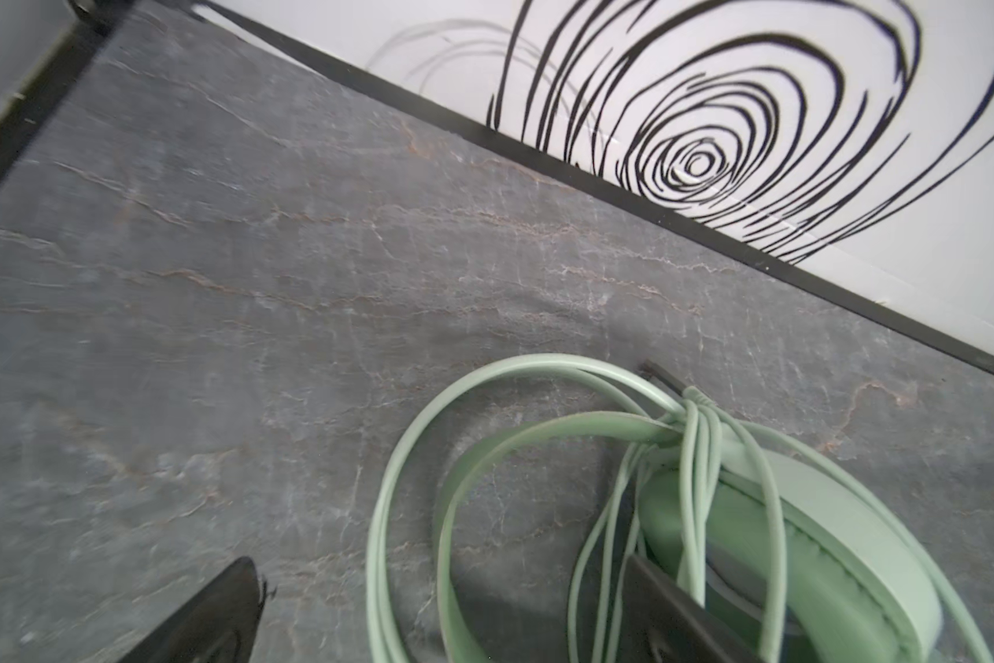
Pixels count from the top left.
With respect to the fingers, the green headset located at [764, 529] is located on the right.
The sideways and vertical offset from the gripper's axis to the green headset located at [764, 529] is 12.1 cm to the right and 3.1 cm down.
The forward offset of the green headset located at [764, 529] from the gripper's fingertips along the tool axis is 3.8 cm.
